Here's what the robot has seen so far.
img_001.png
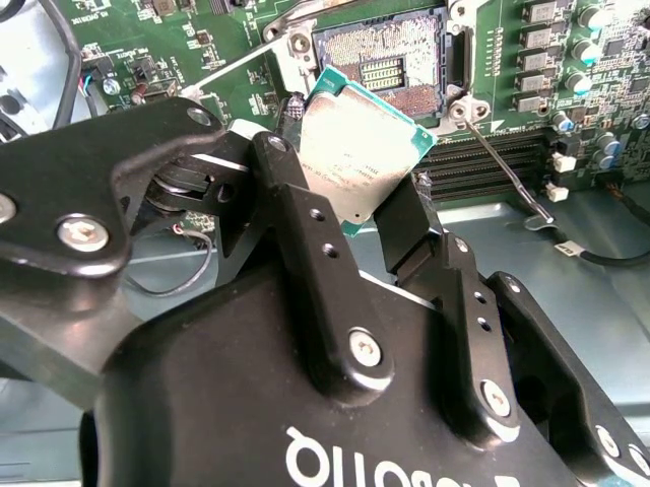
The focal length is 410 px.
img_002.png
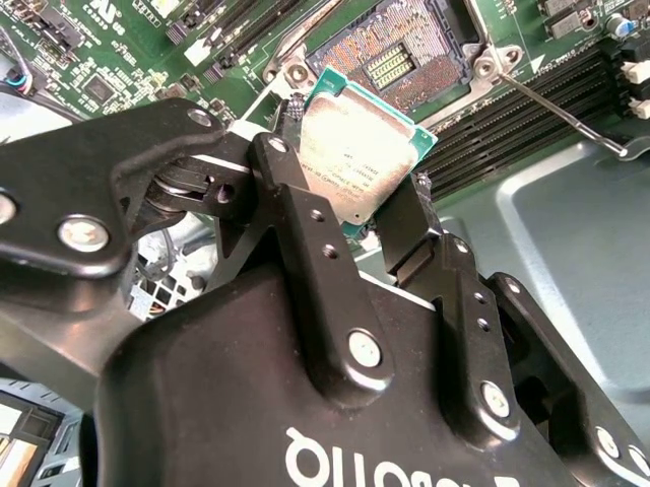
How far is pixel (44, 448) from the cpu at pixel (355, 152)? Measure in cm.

26.6

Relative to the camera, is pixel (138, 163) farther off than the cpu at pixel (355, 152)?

no

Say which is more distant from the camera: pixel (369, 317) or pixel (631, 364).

pixel (631, 364)

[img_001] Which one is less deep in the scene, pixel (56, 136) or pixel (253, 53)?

pixel (56, 136)

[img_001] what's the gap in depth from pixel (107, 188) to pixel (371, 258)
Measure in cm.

16.5

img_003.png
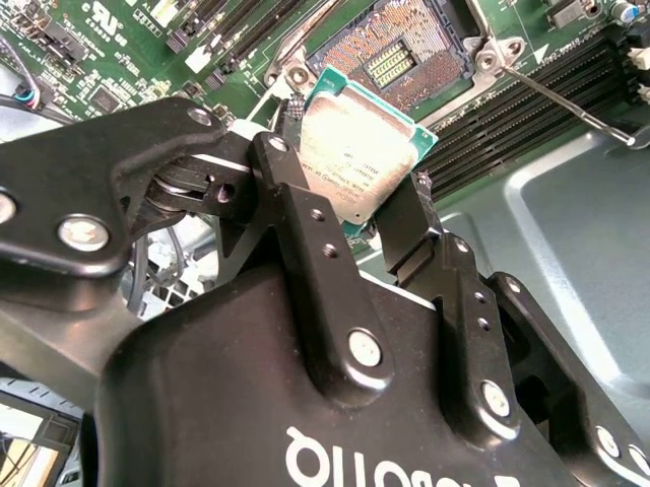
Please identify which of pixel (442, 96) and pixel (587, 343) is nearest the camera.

pixel (587, 343)

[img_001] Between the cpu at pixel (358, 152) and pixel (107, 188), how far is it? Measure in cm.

9.3

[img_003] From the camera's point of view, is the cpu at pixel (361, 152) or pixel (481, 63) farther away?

pixel (481, 63)

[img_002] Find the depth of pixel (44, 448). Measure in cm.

24.7

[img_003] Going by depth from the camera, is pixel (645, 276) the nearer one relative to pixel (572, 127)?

yes

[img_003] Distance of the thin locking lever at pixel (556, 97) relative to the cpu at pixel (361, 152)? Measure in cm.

7.8

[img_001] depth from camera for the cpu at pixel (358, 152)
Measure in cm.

14.5

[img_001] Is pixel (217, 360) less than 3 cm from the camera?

no

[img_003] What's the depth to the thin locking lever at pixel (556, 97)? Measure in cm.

15.0

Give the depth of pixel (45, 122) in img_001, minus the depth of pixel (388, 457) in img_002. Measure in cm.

16.5

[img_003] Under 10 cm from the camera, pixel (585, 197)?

no

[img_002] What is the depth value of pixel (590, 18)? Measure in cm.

16.7

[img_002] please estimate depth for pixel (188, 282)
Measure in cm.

30.4

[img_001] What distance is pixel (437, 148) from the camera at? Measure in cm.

21.9

